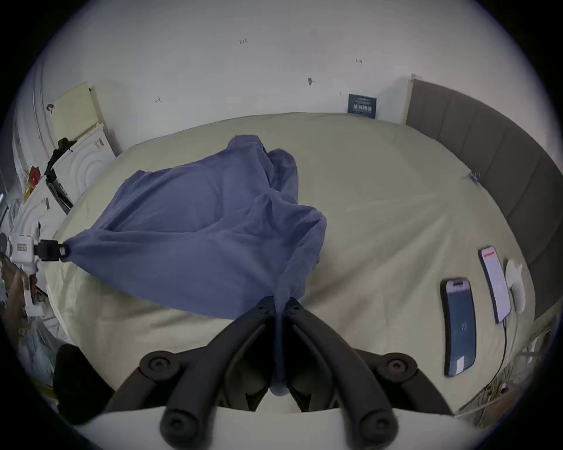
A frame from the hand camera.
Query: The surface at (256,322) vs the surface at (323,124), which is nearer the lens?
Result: Looks like the surface at (256,322).
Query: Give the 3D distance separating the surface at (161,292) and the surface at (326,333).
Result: They're about 20.5 centimetres apart.
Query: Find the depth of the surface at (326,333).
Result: Around 6.2 centimetres.
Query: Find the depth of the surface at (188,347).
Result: It's 14.4 centimetres away.
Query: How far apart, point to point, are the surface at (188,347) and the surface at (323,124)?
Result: ~73.8 centimetres
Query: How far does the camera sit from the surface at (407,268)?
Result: Roughly 18.4 centimetres.
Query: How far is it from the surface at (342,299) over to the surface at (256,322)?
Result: 13.5 centimetres
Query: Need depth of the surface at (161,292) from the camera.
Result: Depth: 16.6 centimetres.
